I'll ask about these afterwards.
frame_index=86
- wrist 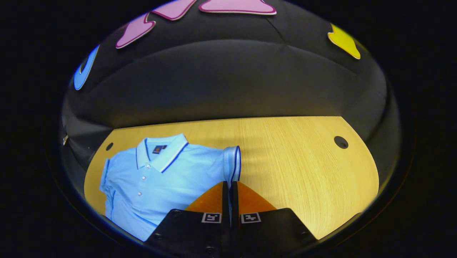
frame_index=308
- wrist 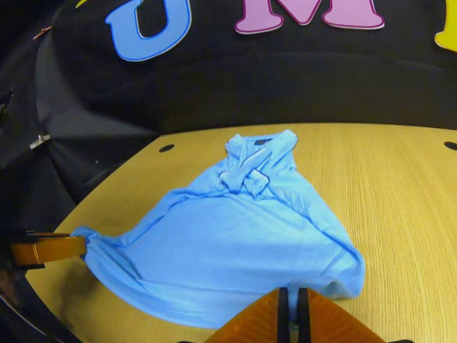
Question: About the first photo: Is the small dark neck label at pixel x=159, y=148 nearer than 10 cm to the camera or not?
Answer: No

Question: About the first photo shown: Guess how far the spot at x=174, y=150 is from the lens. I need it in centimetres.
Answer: 24.2 cm or so.

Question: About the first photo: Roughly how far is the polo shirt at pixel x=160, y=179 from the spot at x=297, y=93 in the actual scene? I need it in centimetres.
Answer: Around 39.2 cm.

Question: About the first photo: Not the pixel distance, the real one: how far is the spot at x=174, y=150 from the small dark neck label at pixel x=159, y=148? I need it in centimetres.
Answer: About 5.8 cm.

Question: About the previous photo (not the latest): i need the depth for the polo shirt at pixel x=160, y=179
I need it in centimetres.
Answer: The depth is 18.8 cm.

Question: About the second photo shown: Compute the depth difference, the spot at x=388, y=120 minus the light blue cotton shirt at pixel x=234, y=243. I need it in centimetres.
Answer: The gap is 21.7 cm.

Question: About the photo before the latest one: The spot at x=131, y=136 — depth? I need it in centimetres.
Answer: That's 30.8 cm.

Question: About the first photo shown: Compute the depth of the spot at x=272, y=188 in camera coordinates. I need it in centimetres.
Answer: Roughly 15.4 cm from the viewpoint.

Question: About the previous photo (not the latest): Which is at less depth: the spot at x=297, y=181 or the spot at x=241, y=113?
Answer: The spot at x=297, y=181 is in front.

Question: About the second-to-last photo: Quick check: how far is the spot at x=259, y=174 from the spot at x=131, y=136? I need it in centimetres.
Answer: Around 43.5 cm, point to point.

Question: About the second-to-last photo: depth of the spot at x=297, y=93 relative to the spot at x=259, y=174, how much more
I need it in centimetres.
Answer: 5.9 cm.

